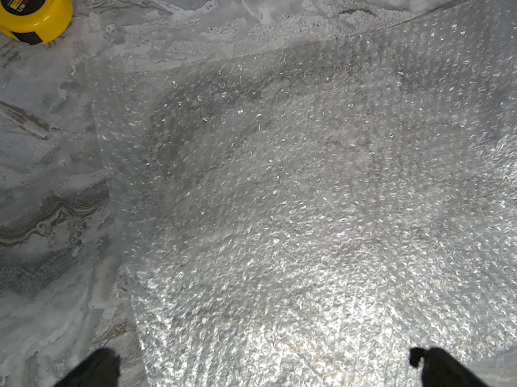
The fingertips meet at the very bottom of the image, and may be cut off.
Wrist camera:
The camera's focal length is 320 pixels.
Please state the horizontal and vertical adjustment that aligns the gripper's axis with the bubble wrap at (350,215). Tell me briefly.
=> Move the gripper 69 mm right and 56 mm down.
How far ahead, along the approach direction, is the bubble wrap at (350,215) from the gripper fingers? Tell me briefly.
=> 182 mm along the approach axis.
